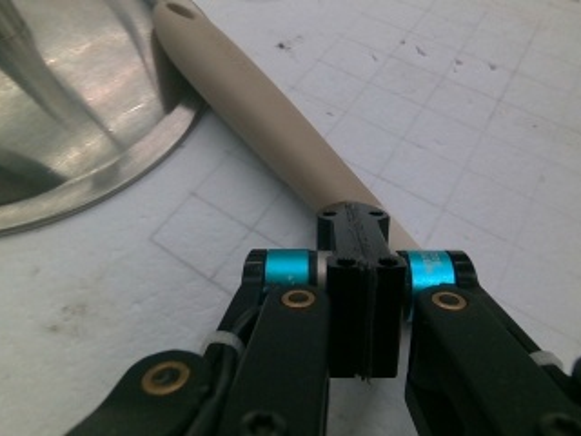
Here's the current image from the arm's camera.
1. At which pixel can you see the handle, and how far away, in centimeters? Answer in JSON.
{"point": [271, 117], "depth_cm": 11.8}
